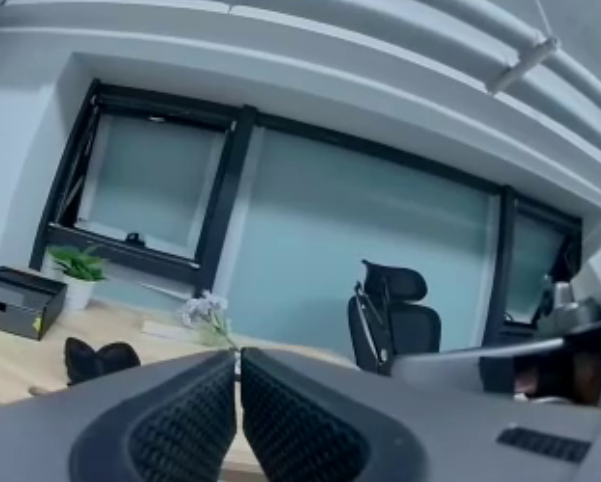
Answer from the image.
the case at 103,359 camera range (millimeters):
465
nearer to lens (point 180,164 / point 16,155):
point 16,155
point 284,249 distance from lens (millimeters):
1492
